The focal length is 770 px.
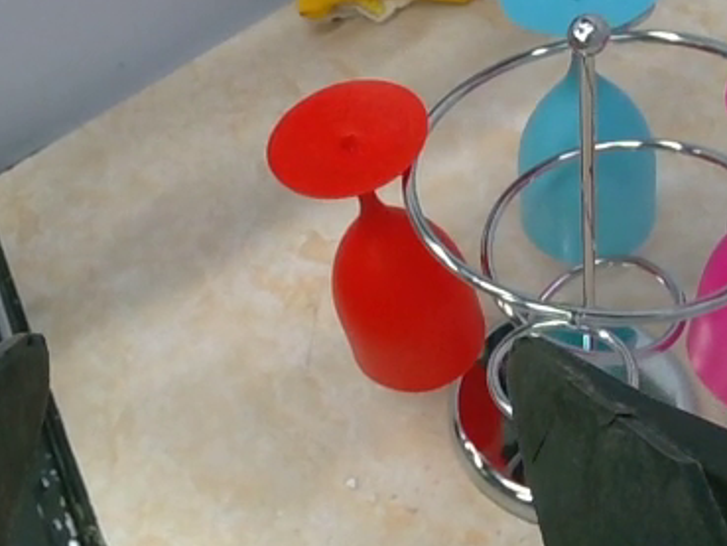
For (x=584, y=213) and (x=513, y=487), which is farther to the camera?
(x=513, y=487)

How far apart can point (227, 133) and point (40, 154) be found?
21.7cm

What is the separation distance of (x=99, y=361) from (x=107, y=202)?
0.598 feet

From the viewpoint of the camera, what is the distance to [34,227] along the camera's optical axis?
72.6 cm

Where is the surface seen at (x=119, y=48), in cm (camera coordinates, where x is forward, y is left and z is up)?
(84.6, 27.7, 25.5)

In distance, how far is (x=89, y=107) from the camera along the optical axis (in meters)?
0.872

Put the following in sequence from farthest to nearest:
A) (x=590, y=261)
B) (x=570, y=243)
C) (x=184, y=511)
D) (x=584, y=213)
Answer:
(x=184, y=511), (x=570, y=243), (x=590, y=261), (x=584, y=213)

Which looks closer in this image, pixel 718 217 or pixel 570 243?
pixel 570 243

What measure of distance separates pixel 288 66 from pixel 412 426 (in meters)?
0.419

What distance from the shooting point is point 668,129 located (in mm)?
621

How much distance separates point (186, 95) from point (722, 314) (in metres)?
0.591

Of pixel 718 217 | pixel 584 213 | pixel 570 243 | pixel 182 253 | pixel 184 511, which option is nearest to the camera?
pixel 584 213

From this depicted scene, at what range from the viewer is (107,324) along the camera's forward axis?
24.98 inches

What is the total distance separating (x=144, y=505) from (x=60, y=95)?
517 mm

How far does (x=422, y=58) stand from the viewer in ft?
2.423

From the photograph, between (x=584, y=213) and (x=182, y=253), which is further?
(x=182, y=253)

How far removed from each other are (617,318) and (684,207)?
0.335m

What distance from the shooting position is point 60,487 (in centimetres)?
55.2

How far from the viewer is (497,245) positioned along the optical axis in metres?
0.593

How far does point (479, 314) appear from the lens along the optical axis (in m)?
0.450

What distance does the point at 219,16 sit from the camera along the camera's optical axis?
879 millimetres

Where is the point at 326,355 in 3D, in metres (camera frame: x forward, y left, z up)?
(0.569, 0.028, -0.060)

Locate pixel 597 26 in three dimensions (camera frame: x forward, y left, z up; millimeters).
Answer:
(254, -76, 80)
